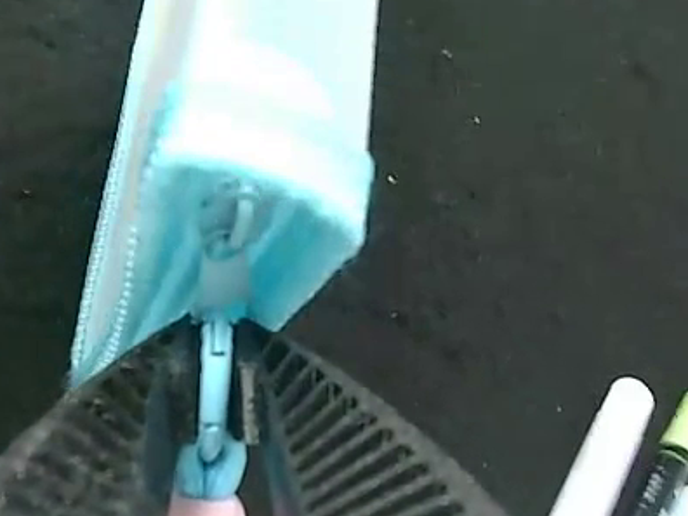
What's the distance from my viewpoint to the point at (396, 363)? [cm] Round it. Spell it out.
Answer:
twenty-three centimetres
Camera distance of the point at (424, 197)? [cm] Round it. Spell it out.
Answer:
twenty-five centimetres
Let me know the depth of the point at (63, 268). [cm] Round it. Spell it out.
Answer:
nineteen centimetres
what is distance of the point at (565, 165) to the camera
[cm] Round it. Spell it out.
Answer:
twenty-nine centimetres
